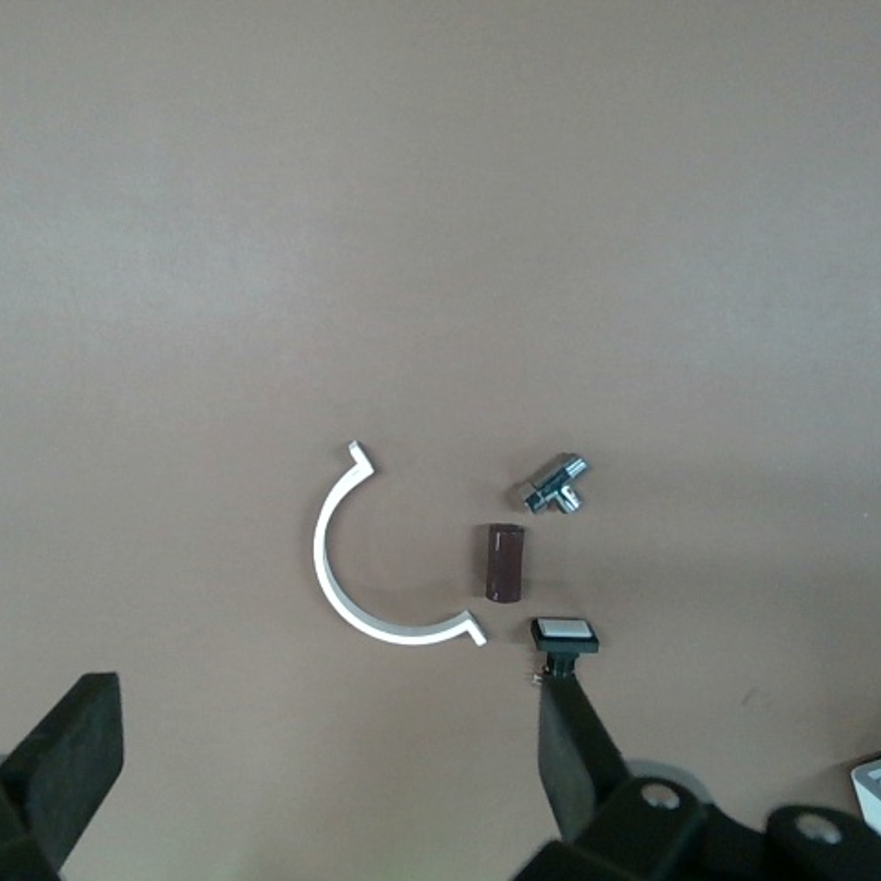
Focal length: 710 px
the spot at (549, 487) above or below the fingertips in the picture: above
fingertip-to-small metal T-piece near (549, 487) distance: 44 cm
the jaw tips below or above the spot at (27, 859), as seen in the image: above
